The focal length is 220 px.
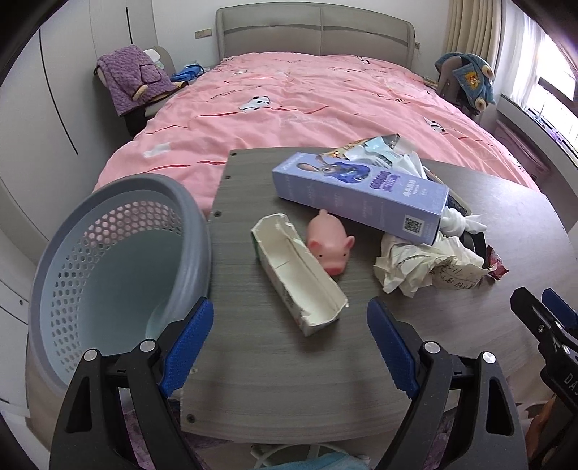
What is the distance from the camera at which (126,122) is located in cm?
90.9

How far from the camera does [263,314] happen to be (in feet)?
0.511

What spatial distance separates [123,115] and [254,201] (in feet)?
4.344

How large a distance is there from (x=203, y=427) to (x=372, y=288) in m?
0.165

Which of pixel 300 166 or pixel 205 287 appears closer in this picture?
pixel 205 287

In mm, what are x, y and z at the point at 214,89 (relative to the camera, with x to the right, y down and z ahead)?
(-309, -640, 700)

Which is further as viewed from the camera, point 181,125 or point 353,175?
point 181,125

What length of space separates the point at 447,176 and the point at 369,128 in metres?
0.264

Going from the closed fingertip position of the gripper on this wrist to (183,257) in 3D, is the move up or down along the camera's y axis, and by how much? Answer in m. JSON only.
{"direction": "up", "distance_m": 0.027}

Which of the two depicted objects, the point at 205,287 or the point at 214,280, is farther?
the point at 214,280

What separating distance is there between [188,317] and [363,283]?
130mm

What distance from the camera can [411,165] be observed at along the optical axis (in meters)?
0.168

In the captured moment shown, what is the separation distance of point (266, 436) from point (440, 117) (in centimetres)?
89.5

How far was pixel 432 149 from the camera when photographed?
1.333 ft

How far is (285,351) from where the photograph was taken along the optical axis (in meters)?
0.140

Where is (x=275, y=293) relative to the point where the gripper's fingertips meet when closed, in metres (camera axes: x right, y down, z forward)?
(-0.011, 0.000, 0.034)

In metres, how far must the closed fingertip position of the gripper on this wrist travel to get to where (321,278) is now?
0.025

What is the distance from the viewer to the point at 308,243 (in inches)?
6.38

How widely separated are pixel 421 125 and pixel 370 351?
0.625m

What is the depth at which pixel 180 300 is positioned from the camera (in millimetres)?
129

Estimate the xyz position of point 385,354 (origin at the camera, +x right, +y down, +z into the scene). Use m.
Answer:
(0.043, 0.049, 0.086)

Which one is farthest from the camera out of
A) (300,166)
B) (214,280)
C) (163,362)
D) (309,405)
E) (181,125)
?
(181,125)

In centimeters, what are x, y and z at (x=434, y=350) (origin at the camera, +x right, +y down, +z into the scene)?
(5.5, 4.0, 6.5)

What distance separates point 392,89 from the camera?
78.5 centimetres

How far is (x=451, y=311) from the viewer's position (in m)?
0.150

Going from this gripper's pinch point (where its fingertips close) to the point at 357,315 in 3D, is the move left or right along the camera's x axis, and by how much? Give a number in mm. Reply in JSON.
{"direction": "right", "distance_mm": 50}

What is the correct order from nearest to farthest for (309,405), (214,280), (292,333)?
1. (309,405)
2. (292,333)
3. (214,280)
